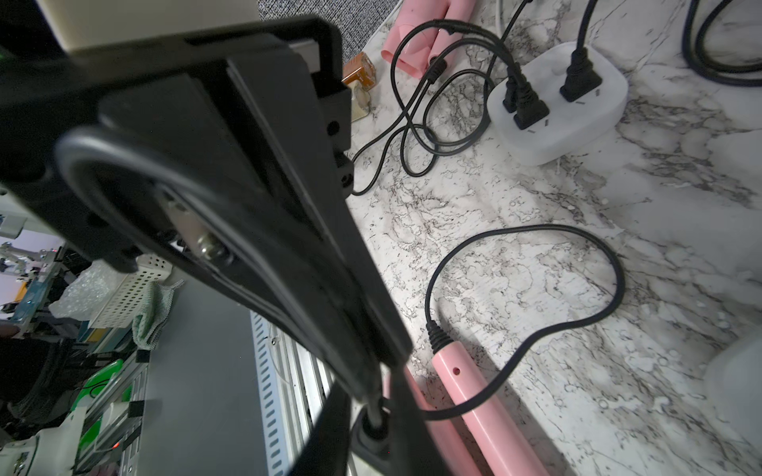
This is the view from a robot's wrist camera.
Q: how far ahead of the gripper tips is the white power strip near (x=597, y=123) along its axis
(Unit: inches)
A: 7.5 in
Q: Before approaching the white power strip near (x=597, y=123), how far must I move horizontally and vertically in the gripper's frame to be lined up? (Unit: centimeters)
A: 19.9 cm right, 6.2 cm up
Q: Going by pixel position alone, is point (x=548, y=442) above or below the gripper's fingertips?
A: below
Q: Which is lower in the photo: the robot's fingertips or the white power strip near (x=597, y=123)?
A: the robot's fingertips
